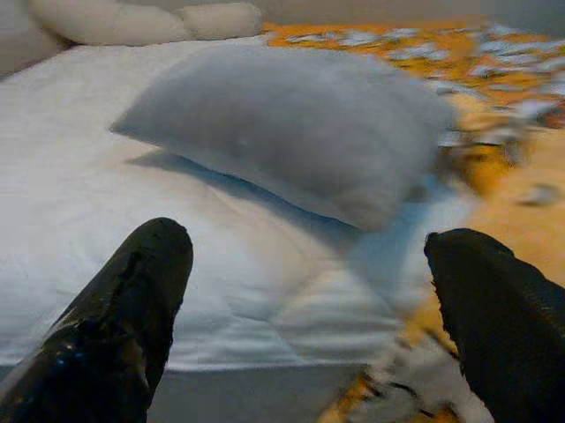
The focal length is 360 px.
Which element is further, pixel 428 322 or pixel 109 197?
pixel 109 197

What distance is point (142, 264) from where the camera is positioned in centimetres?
7.2

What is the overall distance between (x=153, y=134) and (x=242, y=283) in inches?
9.68

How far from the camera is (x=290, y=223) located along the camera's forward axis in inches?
16.65

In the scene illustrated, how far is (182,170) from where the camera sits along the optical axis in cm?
51.8

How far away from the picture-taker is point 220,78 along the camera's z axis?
0.422 meters

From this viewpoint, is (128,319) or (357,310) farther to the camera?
(357,310)

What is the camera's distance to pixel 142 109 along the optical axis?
477 mm

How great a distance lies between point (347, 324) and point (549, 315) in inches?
13.09

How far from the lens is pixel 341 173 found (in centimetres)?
33.0

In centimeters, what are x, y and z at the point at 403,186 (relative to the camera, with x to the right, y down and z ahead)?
(11.2, -2.0, 33.1)

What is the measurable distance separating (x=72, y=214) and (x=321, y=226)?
0.310 metres

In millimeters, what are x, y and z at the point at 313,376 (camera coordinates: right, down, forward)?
(36, 191, 402)

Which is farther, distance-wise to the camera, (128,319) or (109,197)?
(109,197)

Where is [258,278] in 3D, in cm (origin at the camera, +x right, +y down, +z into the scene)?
(-2.5, 7.5, 38.3)

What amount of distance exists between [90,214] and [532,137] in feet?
1.830

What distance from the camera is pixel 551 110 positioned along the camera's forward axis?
597 millimetres

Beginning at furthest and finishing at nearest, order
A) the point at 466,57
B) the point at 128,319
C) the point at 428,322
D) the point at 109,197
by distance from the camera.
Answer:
the point at 466,57 > the point at 109,197 > the point at 428,322 > the point at 128,319

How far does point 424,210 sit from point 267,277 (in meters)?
0.210

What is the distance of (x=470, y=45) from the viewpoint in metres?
0.984

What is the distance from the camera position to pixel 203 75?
1.449ft

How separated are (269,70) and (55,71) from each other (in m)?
0.841

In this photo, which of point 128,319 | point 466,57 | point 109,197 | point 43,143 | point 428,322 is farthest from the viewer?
point 466,57
